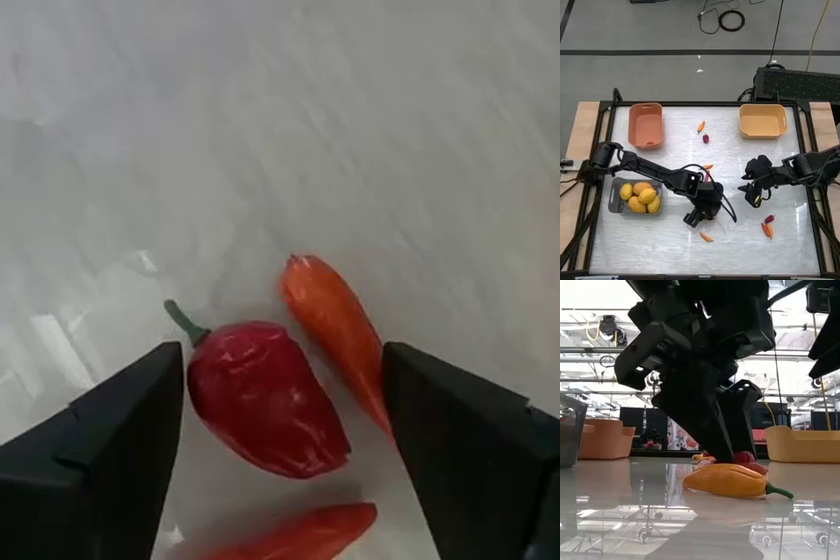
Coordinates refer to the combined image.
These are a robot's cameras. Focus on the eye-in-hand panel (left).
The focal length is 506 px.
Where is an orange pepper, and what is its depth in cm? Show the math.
Location: (340, 330)
Opposite edges: (326, 359), (371, 324)
Size in pixels = √((371 − 326)² + (359 − 324)²) = 57 px
Actual size ≈ 1.3 cm
Distance from the camera = focal length × actual size ÷ size in pixels = 506 × 1.3 ÷ 57 = 11.5 cm
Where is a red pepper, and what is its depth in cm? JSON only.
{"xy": [267, 398], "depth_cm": 10.2}
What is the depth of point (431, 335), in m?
0.12
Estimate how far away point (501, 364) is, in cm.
12.2
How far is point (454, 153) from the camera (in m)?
0.13
